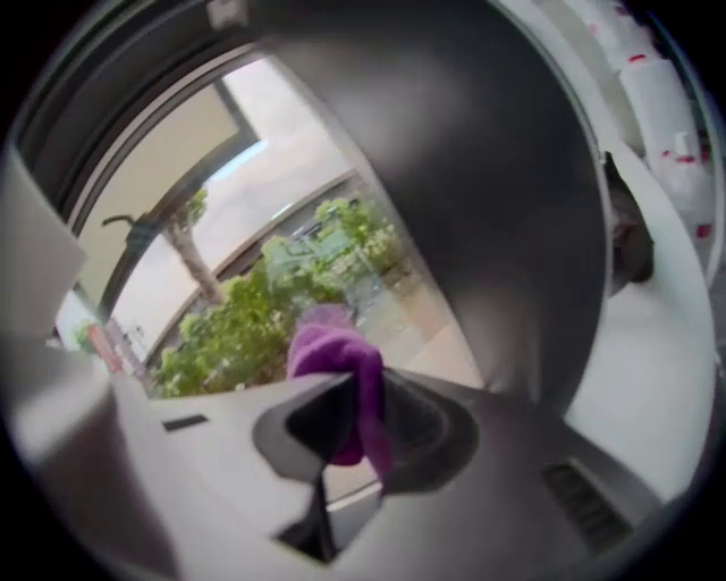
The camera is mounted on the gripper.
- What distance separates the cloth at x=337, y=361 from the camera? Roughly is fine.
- 105 millimetres
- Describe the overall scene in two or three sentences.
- A fisheye view looks out through glass at leafy green bushes, a tree trunk and a pale sky. A purple cloth is at the gripper in the lower middle, with a large dark panel to its right. White containers with red parts stand along the upper right edge.
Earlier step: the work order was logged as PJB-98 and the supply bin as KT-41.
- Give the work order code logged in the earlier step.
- PJB-98
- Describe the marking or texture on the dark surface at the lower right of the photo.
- A dark slotted, vent-like rectangle
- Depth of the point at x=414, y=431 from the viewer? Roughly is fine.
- 69 millimetres
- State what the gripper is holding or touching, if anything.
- The gripper is holding a purple cloth.
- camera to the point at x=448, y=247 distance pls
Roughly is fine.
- 100 millimetres
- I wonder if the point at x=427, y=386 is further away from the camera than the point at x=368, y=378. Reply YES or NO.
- NO
